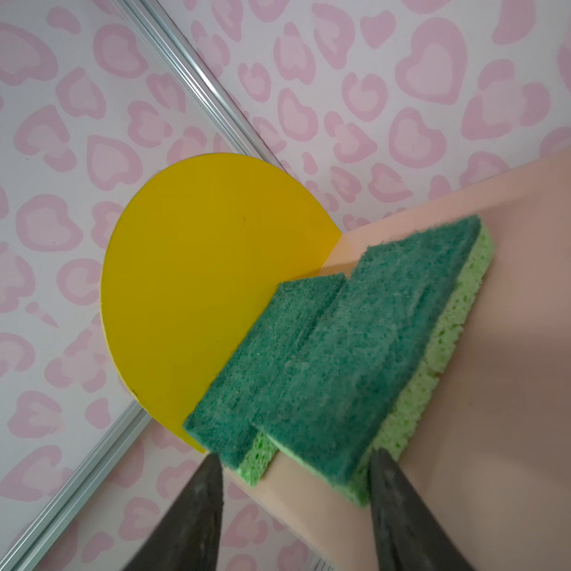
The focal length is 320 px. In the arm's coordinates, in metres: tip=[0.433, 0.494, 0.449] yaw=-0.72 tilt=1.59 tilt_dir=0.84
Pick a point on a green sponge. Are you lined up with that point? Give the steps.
Green sponge: pixel (322, 411)
Spot straight below the gripper: (359, 525)
Offset right in the picture ≈ 0.003 m
Offset up in the picture ≈ 0.030 m
Picture right, in the arm's axes = (cos(yaw), sin(yaw)) = (cos(-0.72), sin(-0.72)) = (0.752, -0.659)
Picture up, in the arm's axes = (-sin(yaw), cos(yaw)) = (0.659, 0.752)
Move = offset right × picture right + offset up × picture up = 0.003 × (0.752, -0.659) + 0.030 × (0.659, 0.752) = (0.022, 0.021) m
Goal = tip + move = (0.433, 0.494) + (0.022, 0.021) = (0.455, 0.515) m
Distance to move = √(0.022² + 0.021²) = 0.030 m
Lined up (within 0.02 m)? 0.030 ≥ 0.02, so no
